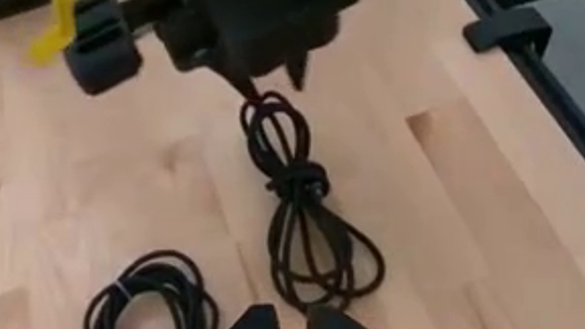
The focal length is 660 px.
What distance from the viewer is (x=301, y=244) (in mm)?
422

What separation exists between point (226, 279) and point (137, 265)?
59 mm

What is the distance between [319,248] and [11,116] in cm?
27.6

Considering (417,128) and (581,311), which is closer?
(581,311)

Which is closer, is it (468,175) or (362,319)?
(362,319)

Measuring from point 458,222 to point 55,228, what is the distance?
0.887 feet

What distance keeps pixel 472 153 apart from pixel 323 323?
1.245ft

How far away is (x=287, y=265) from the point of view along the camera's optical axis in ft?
1.337

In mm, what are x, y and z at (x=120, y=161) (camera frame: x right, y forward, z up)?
(-126, 478, 2)

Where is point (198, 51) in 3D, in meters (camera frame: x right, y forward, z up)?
(-0.046, 0.322, 0.054)

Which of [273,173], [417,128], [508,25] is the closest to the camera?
[273,173]

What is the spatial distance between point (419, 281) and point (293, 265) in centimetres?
7.8

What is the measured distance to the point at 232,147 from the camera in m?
0.476

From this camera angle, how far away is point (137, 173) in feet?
1.541

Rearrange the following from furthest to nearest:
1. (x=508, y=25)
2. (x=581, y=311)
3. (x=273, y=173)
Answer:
(x=508, y=25) → (x=273, y=173) → (x=581, y=311)

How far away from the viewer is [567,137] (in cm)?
45.8

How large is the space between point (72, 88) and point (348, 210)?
25.1 cm

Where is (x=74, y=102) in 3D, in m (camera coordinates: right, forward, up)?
(-0.174, 0.518, 0.049)

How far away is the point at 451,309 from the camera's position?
389 millimetres

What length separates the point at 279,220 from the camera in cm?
42.4

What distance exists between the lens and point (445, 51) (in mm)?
515

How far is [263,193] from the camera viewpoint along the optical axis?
44.9 cm

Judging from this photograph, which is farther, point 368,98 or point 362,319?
point 368,98
